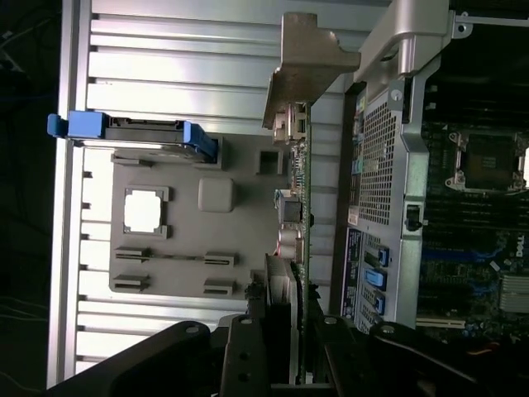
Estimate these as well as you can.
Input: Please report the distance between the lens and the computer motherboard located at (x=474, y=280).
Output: 39.9 centimeters
